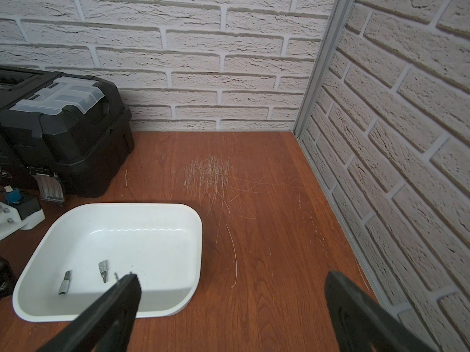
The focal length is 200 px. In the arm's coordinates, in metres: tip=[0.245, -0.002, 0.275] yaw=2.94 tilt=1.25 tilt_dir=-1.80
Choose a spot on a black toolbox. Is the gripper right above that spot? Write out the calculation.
Black toolbox: at (48, 121)
Going straight down, the gripper lands at: (216, 351)
Error right in the picture ≈ -0.298 m
Error up in the picture ≈ 0.248 m
Picture right, in the arm's axes = (cos(yaw), sin(yaw)) = (cos(2.94), sin(2.94)) = (-0.980, 0.200)
Picture up, in the arm's axes = (-sin(yaw), cos(yaw)) = (-0.200, -0.980)
Move = error right * picture right + error up * picture up = -0.298 * (-0.980, 0.200) + 0.248 * (-0.200, -0.980) = (0.242, -0.303) m
Target = tip + move = (0.245, -0.002) + (0.242, -0.303) = (0.487, -0.305) m
Length of the move = sqrt(0.242^2 + (-0.303)^2) = 0.388 m
Lined up (within 0.02 m)? 0.388 >= 0.02, so no
